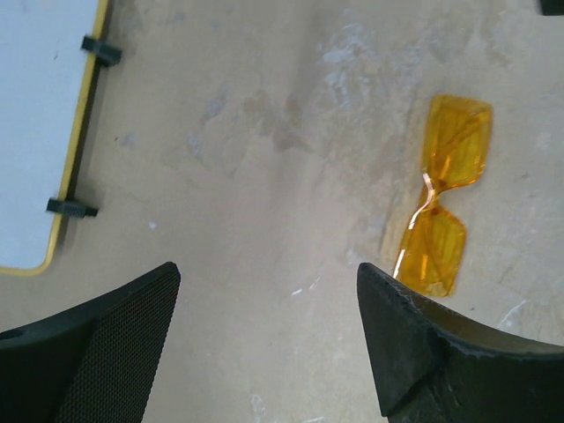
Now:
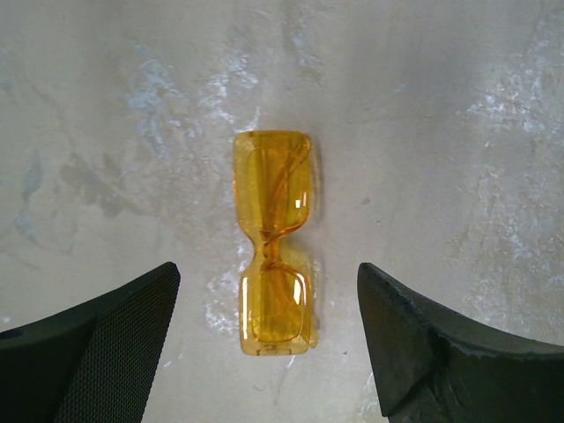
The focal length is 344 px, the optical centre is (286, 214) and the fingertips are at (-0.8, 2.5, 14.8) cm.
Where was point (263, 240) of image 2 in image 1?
[437, 190]
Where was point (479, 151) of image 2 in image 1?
out of view
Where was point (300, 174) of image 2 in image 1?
[470, 143]
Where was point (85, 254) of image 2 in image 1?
[245, 179]
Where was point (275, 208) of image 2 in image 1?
[443, 166]
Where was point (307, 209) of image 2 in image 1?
[473, 171]
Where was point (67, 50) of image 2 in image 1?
[279, 3]
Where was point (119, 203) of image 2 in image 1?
[291, 139]
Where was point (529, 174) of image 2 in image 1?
out of view
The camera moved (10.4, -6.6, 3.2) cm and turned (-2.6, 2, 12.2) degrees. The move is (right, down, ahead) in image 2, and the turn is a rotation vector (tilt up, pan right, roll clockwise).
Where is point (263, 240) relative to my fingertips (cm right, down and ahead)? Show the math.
In image 1: (437, 190)
Lens distortion: small
Without the rotation = (437, 190) rotated by (2.6, -2, -12.2) degrees = (414, 145)
Parallax in x = 414 - 263 = 151 px
Pixels from centre = 414 - 286 = 128 px
Depth = (focal length * move right - pixels from centre * move ahead) / parallax = (344 * 10.4 - 128 * 3.2) / 151 = (3577.6 - 409.6) / 151 = 3168 / 151 = 21.0 cm
Right of the camera = (x - centre x) * depth / focal length = (263 - 286) * 21.0 / 344 = -1.4 cm
Down from the camera = (y - centre y) * depth / focal length = (240 - 214) * 21.0 / 344 = 1.6 cm
Offset = (right, down, depth) - fingertips = (-1.4, 1.6, 21.0) - (-0.8, 2.5, 14.8) = (-0.6, -0.9, 6.2) cm
If I closed now, would that point be between the fingertips? no
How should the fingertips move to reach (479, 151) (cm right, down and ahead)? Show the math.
In image 1: out of view, so can't triangulate
Depth by eye: about 20.4 cm
Right of the camera: about 11.6 cm
Down from the camera: about -3.8 cm
Offset = (right, down, depth) - fingertips = (11.6, -3.8, 20.4) - (-0.8, 2.5, 14.8) = (12.4, -6.3, 5.6) cm
If I closed now, would that point be between the fingertips? no
